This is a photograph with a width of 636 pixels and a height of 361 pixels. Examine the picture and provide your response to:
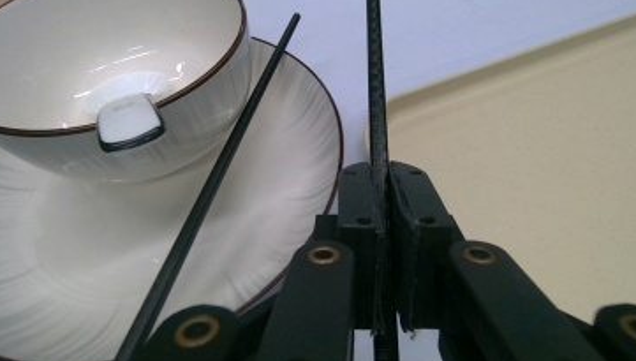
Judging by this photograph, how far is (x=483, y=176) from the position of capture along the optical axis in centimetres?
19.2

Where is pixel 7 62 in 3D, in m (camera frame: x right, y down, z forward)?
(-0.136, -0.052, 0.173)

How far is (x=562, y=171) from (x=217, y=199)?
17.7cm

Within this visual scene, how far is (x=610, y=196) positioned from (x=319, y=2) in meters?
0.232

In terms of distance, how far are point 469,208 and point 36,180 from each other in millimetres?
218

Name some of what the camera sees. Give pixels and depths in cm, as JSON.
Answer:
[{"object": "white spoon", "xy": [131, 124], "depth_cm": 11.0}]

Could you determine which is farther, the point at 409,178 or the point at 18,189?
the point at 18,189

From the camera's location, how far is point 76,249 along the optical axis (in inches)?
7.03

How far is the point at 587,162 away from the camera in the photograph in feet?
0.634

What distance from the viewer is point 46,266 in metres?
0.173

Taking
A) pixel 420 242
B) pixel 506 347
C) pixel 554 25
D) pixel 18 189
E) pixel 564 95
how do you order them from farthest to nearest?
pixel 554 25 > pixel 564 95 > pixel 18 189 > pixel 420 242 > pixel 506 347

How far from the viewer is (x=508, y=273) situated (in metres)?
0.063

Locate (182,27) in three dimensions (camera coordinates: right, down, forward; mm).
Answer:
(-71, -81, 201)

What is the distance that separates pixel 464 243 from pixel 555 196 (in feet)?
0.469

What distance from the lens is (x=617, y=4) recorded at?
0.273 metres

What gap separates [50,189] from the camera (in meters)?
0.198

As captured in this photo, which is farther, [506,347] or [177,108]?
[177,108]

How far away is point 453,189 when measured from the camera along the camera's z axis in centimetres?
18.8
